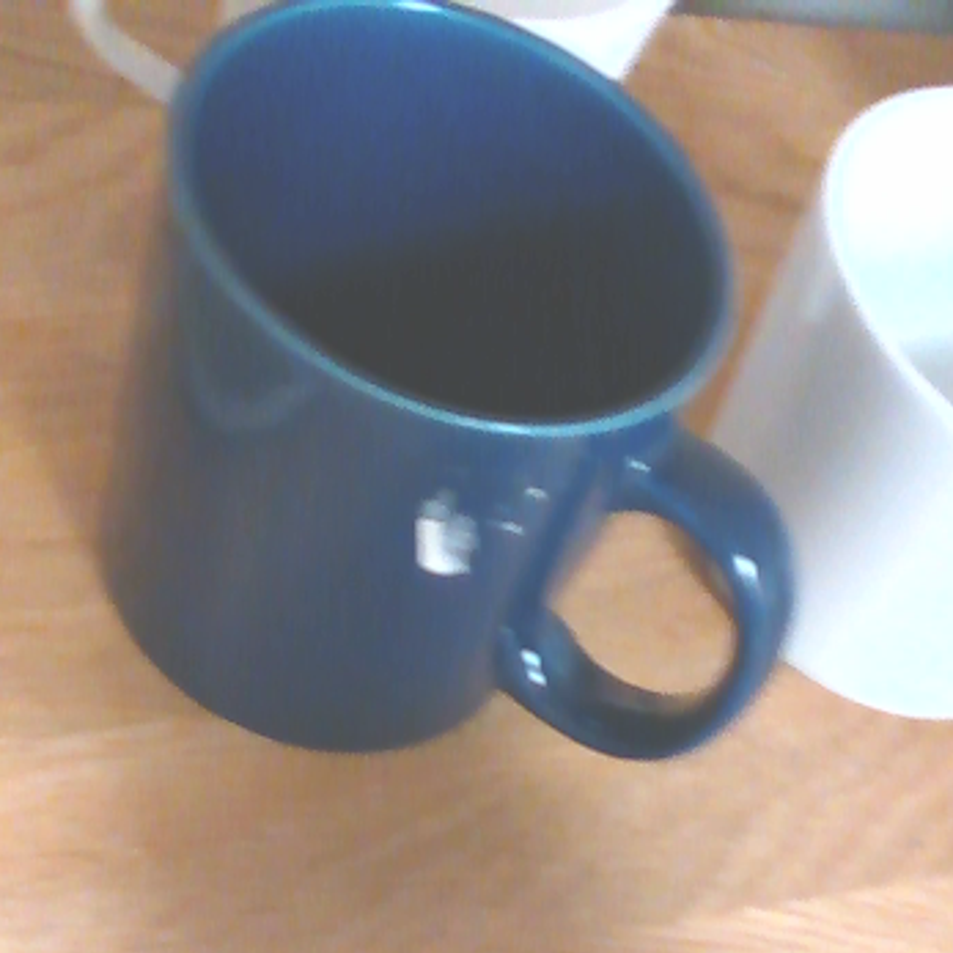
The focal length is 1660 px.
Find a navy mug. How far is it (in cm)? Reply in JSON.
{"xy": [388, 416], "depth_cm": 23.2}
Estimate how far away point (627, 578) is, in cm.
35.8
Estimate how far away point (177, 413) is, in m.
0.261
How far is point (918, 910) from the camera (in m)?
0.337
